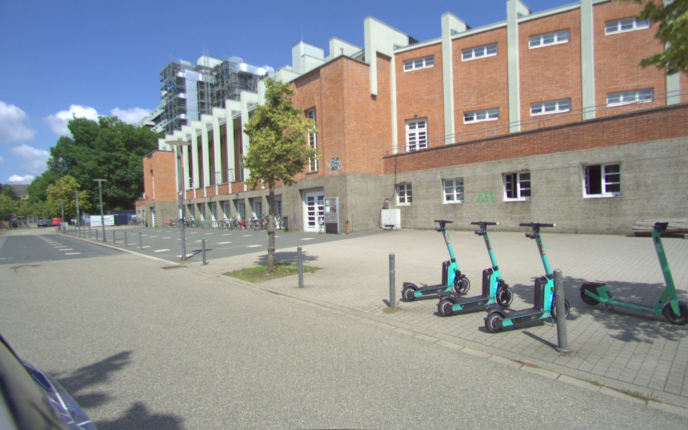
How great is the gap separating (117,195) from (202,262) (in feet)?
213

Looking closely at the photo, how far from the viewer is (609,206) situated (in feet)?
41.5

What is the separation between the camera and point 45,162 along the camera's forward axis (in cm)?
6575

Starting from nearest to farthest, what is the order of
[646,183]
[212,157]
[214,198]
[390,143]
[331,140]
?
[646,183]
[331,140]
[390,143]
[214,198]
[212,157]

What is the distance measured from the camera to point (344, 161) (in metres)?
18.4

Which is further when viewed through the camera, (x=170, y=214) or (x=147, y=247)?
(x=170, y=214)

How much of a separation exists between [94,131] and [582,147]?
7706 centimetres

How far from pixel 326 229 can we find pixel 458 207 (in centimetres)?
696

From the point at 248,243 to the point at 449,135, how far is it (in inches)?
477

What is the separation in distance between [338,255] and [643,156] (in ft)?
34.9

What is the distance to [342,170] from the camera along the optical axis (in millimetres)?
18558

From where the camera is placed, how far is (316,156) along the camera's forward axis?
8.66 metres

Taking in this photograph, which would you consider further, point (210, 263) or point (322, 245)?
point (322, 245)

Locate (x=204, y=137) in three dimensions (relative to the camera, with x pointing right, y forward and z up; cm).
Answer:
(-1400, 3721, 777)

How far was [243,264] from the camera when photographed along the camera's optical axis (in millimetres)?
9944

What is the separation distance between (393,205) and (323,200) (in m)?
4.00

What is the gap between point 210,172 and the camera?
4261 centimetres

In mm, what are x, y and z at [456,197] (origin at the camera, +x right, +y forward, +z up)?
(5703, 17280, 747)

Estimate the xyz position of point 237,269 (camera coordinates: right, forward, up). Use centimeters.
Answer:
(-265, 937, -141)

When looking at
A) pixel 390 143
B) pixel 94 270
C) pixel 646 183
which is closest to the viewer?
pixel 94 270

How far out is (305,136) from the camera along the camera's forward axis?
8762 millimetres

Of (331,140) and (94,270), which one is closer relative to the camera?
(94,270)

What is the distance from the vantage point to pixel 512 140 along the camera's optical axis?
1500 cm
